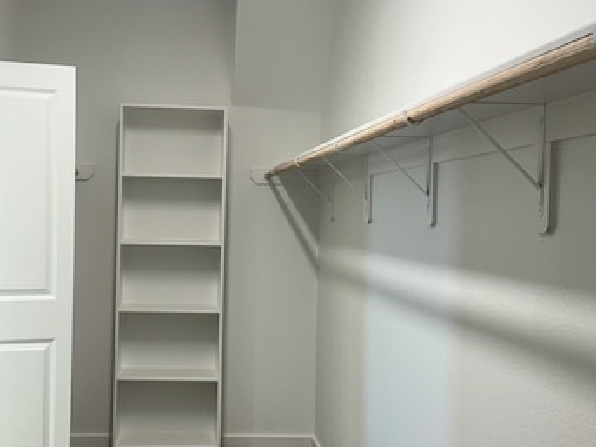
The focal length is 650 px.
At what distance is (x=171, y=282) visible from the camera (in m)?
3.82

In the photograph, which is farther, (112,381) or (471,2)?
(112,381)

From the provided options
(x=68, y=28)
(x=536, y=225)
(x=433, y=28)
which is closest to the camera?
(x=536, y=225)

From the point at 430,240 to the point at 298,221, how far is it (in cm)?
180

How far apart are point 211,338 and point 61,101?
5.71 feet

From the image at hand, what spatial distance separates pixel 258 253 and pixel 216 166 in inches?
22.8

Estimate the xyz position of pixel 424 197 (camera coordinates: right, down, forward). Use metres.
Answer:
(0.42, -0.09, 2.29)

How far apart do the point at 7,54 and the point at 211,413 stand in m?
2.35

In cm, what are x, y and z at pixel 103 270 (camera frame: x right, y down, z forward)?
(-116, 28, 376)

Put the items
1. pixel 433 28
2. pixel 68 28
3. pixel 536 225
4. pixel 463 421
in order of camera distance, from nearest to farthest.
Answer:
pixel 536 225, pixel 463 421, pixel 433 28, pixel 68 28

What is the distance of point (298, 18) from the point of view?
12.0 feet

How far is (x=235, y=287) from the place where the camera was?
3.90 metres

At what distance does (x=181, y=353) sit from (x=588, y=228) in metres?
2.82

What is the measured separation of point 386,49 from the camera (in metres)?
2.80

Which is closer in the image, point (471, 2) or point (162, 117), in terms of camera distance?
point (471, 2)

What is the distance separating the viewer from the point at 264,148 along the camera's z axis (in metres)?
3.93

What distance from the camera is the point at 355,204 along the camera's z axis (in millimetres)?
3164

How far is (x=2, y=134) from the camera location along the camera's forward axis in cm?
265

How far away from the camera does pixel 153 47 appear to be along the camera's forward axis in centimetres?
382

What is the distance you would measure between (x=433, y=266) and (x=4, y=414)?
190 centimetres

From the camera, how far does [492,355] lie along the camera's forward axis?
1807 mm

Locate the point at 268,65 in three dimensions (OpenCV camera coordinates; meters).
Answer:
(-0.18, -0.91, 3.76)

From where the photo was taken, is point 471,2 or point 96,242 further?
point 96,242
